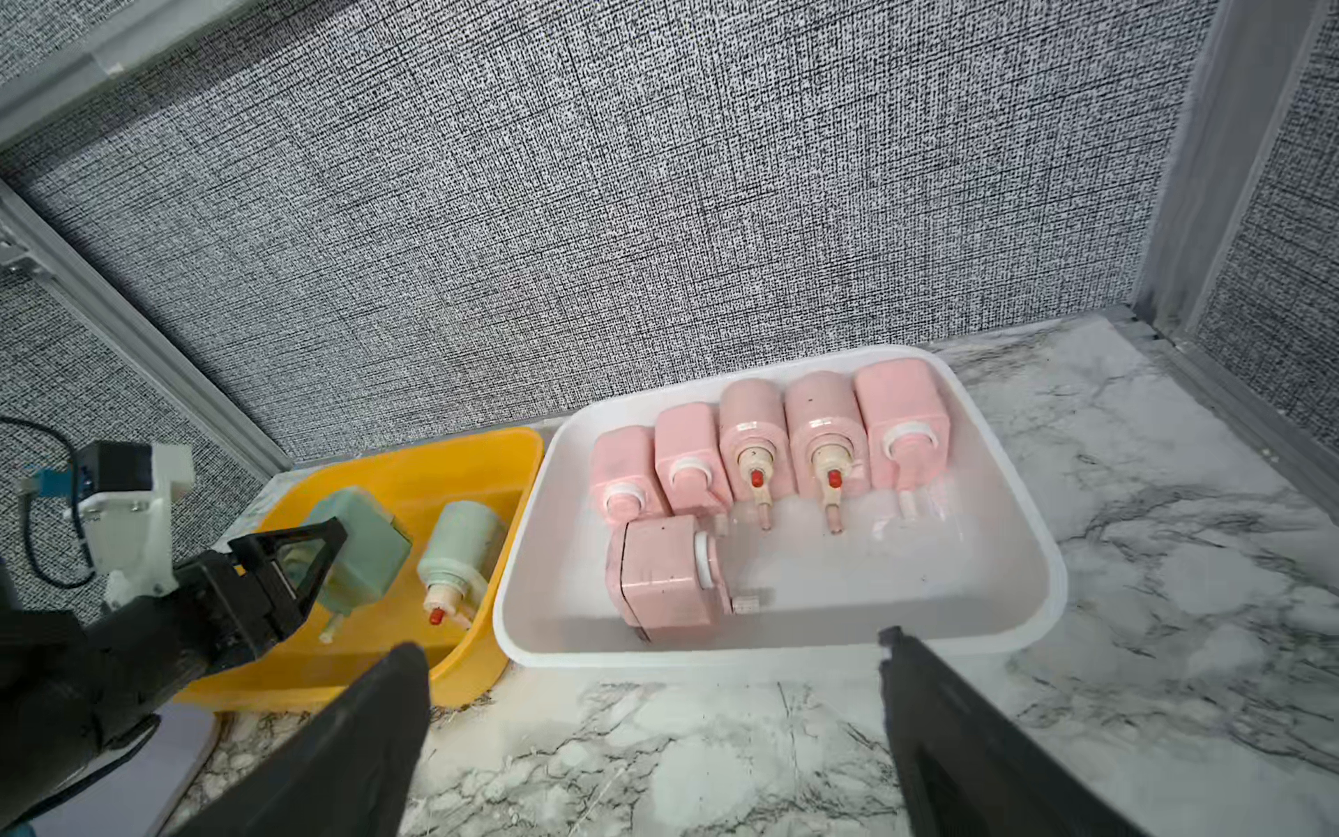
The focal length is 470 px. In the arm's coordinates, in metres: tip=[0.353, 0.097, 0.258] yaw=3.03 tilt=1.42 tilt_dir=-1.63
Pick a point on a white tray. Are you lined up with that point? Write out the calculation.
White tray: at (1015, 508)
Going straight down, the gripper lands: below the picture
Error right in the picture ≈ 0.169 m
Error up in the picture ≈ 0.147 m
Picture right, in the arm's axes = (cos(yaw), sin(yaw)) = (cos(3.03), sin(3.03)) = (-0.994, 0.111)
Picture up, in the arm's axes = (-sin(yaw), cos(yaw)) = (-0.111, -0.994)
Move = error right × picture right + error up × picture up = 0.169 × (-0.994, 0.111) + 0.147 × (-0.111, -0.994) = (-0.184, -0.127) m
Target = tip + move = (0.353, 0.097) + (-0.184, -0.127) = (0.169, -0.030) m
Length of the move = √((-0.184)² + (-0.127)²) = 0.224 m
Lined up (within 0.02 m)? 0.224 ≥ 0.02, so no
